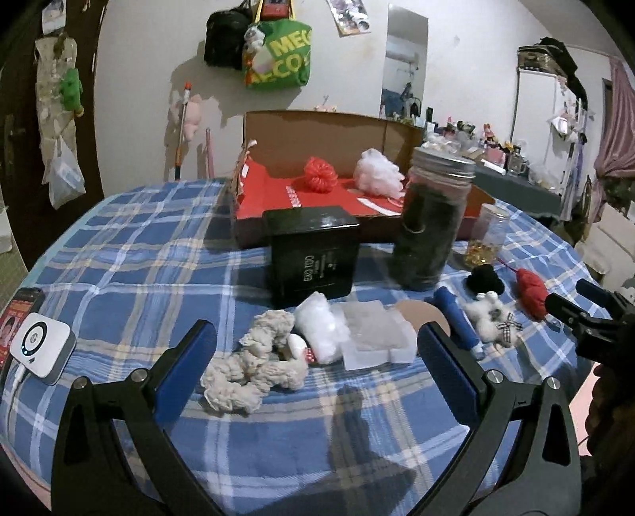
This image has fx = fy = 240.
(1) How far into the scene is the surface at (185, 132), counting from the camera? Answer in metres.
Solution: about 0.992 metres
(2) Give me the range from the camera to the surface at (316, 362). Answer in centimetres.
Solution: about 15.0 centimetres
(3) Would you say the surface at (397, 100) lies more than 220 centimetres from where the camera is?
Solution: no
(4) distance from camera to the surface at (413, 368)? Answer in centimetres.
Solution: about 14.7 centimetres
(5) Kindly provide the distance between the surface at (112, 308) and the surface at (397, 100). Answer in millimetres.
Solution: about 1580 millimetres
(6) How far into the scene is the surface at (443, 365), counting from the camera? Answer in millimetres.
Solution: about 78 millimetres
